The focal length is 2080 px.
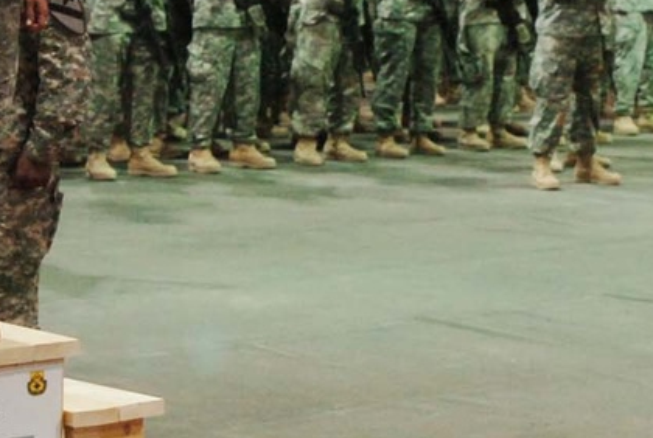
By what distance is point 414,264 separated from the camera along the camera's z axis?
990 cm

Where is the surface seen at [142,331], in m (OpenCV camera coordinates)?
(-0.71, 0.44, 8.05)

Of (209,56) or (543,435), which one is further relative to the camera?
(209,56)

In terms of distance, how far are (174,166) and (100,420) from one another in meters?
8.75

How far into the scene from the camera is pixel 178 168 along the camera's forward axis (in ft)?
45.9

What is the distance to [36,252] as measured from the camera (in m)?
5.94

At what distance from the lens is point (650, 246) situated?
10686 millimetres

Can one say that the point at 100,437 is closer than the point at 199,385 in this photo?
Yes

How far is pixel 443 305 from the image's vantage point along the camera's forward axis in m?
8.81

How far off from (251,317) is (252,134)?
18.7 feet

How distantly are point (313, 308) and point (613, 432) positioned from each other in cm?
235

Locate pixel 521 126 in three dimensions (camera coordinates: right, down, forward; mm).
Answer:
(1512, -721, 16302)

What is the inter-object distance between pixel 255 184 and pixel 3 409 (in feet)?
26.7

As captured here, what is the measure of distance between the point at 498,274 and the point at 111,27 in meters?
4.51

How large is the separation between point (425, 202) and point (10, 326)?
278 inches

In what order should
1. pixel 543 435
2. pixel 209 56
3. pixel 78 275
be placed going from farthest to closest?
1. pixel 209 56
2. pixel 78 275
3. pixel 543 435

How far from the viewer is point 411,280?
31.0ft

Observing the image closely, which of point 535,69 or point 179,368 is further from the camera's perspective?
point 535,69

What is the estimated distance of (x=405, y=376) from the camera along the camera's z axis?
7.34 metres

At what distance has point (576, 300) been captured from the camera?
9006mm

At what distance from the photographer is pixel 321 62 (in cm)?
1397

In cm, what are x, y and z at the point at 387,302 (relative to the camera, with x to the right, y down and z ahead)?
(26, 35, 887)

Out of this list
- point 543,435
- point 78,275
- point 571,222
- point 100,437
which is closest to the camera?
point 100,437
